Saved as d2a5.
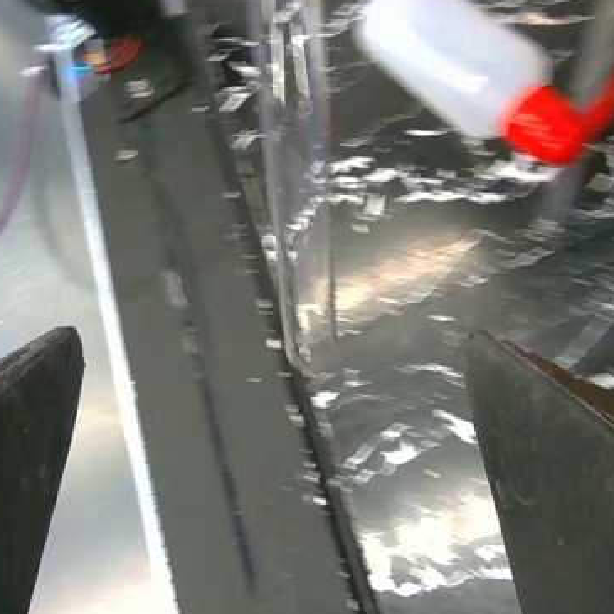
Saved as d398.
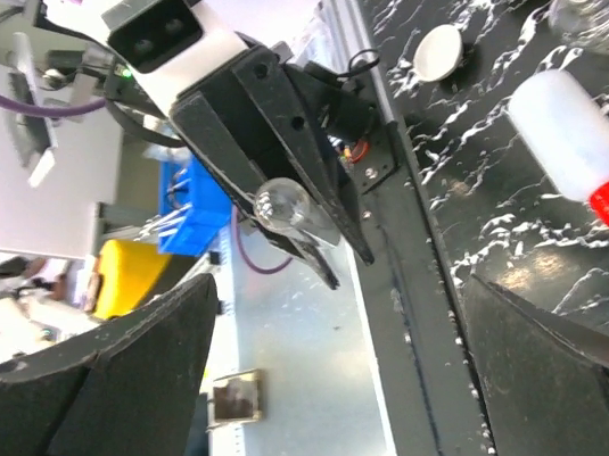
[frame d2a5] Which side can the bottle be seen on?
right
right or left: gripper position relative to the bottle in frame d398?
left
